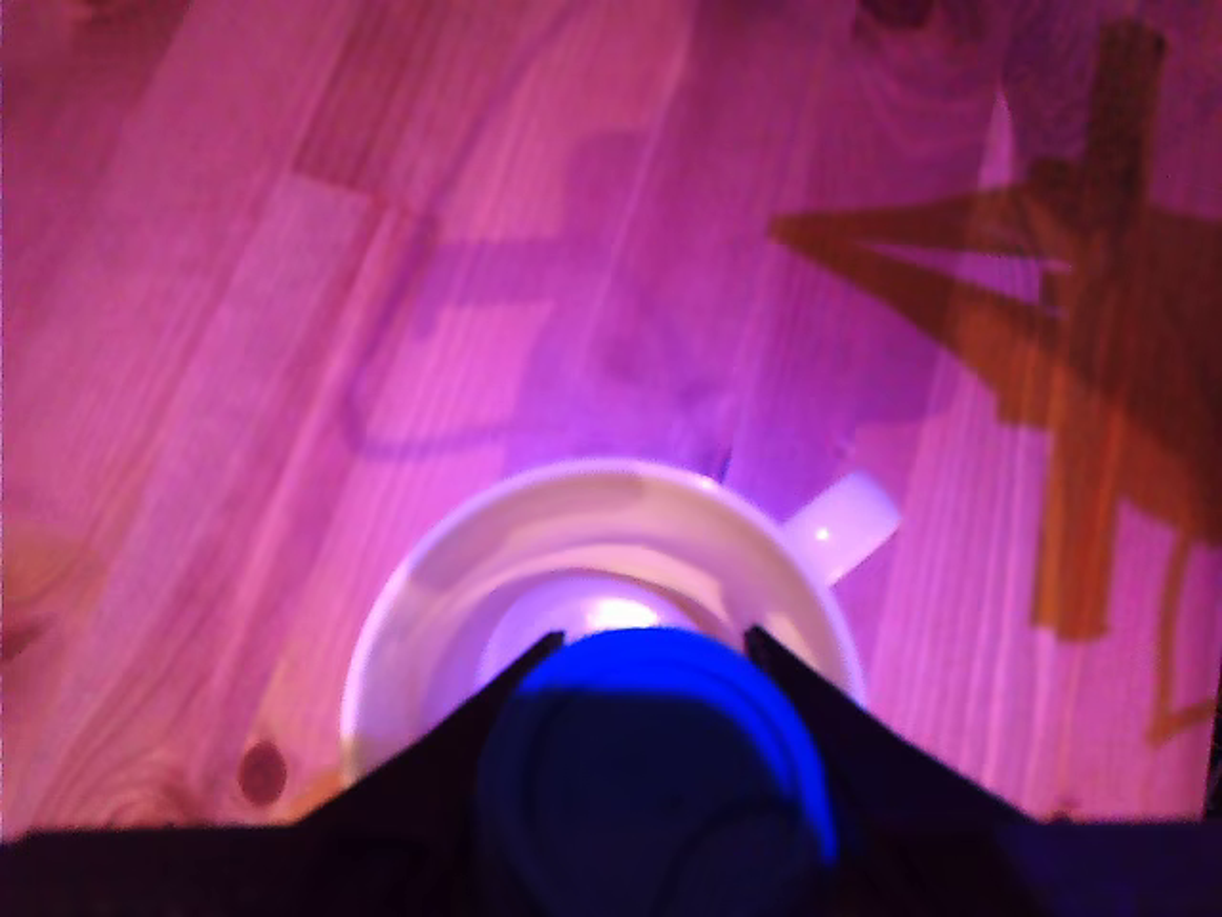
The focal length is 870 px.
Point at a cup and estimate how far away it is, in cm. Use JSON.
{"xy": [587, 545], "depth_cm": 16.3}
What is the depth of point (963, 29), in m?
0.259
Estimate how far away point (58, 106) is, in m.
0.243
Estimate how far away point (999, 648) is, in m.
0.215
